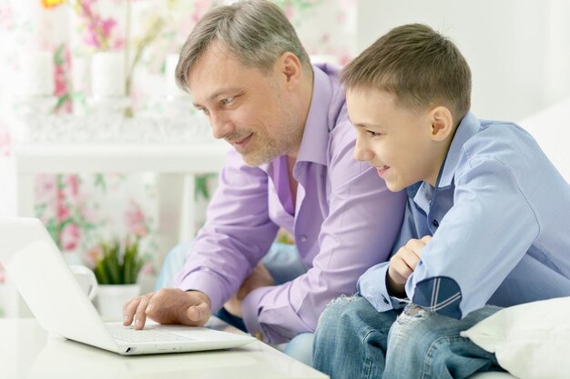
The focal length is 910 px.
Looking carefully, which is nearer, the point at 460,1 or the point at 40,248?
the point at 40,248

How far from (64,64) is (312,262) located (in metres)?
1.64

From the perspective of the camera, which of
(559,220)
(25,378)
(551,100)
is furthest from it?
(551,100)

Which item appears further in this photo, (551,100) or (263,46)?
(551,100)

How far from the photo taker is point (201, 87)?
175 cm

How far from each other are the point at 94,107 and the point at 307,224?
4.19 ft

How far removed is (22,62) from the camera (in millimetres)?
2801

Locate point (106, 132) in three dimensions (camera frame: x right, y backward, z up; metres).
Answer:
(-0.57, -2.89, 0.18)

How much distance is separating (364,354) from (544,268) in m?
0.30

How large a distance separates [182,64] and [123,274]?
130cm

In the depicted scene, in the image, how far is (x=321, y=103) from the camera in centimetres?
183

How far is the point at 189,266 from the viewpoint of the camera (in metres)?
1.89

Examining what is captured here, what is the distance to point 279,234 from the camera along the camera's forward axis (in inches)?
125

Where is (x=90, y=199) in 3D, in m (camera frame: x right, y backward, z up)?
(-0.69, -3.23, -0.04)

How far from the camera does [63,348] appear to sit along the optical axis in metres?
1.34

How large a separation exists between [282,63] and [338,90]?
0.13 m

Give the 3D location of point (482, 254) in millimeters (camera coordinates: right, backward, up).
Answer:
(258, -1194, -86)

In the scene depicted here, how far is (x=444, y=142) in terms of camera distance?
4.67 ft

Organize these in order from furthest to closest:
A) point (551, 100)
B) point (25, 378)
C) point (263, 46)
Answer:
point (551, 100), point (263, 46), point (25, 378)

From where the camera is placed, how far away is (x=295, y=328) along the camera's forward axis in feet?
5.59

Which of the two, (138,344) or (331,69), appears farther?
(331,69)

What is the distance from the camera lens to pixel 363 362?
1.38 meters

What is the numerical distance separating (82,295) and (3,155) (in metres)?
1.95
